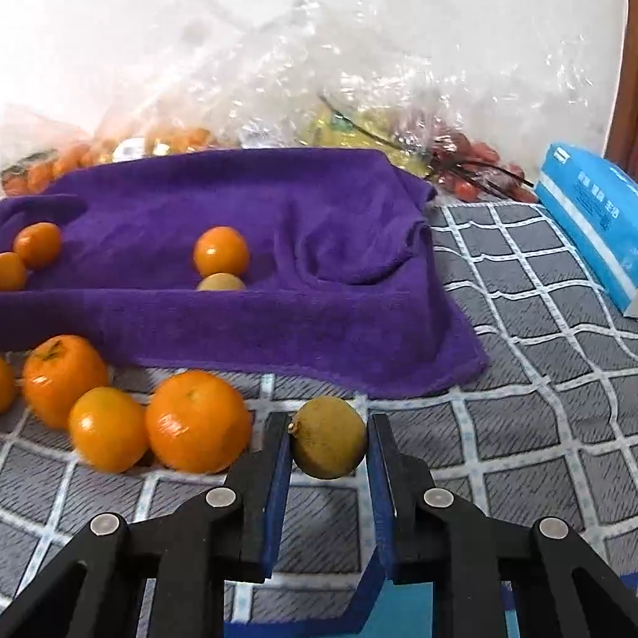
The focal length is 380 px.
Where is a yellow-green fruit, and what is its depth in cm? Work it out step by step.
Location: (327, 437)
Opposite edges: (323, 395), (333, 479)
Apparent span = √((333 - 323)² + (479 - 395)²) = 85 px
Physical span ≈ 2.6 cm
Distance from the camera = focal length × physical span / apparent span = 380 × 2.6 / 85 = 11.6 cm
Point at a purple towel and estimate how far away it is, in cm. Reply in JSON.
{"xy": [208, 330], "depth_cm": 16.5}
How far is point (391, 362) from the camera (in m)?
0.16
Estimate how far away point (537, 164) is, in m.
0.38
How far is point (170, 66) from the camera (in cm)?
33.3
